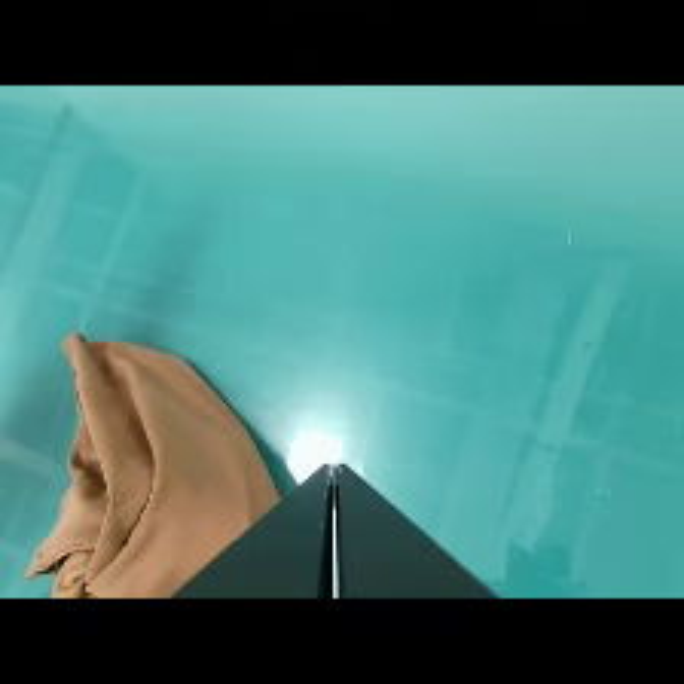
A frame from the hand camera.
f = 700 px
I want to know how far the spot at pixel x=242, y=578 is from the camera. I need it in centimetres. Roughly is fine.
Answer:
Roughly 11 cm
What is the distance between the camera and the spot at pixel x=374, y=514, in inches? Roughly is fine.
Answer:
Roughly 5 in
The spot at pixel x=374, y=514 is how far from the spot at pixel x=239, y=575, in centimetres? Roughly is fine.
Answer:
Roughly 4 cm
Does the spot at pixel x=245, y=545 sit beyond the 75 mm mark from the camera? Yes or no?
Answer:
Yes
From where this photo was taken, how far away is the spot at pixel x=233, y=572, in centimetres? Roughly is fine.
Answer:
Roughly 11 cm
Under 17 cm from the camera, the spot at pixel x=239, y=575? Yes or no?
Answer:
Yes
